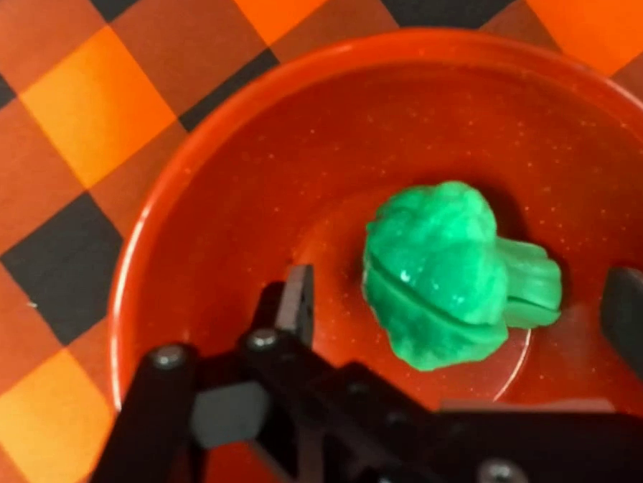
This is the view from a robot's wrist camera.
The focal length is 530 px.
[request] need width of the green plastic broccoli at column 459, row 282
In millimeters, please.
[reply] 46 mm
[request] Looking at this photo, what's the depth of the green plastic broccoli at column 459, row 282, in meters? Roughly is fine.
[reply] 0.13 m
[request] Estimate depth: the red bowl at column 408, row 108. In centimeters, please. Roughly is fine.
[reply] 15 cm
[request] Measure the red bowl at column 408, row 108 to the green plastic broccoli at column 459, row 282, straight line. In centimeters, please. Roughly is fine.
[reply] 5 cm
